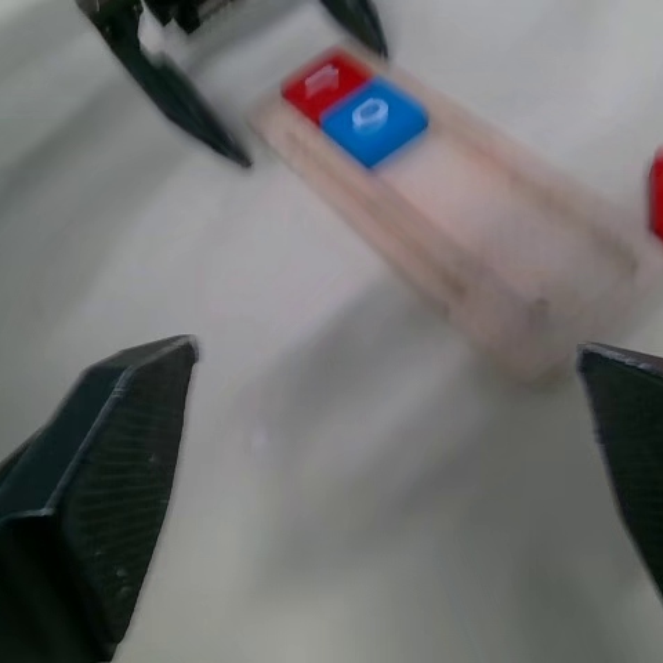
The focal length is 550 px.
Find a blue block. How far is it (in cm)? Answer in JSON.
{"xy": [379, 118], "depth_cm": 20.7}
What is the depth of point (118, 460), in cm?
6.7
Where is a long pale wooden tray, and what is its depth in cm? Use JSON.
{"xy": [529, 261], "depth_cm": 16.4}
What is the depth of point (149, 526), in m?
0.08
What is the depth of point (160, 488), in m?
0.08
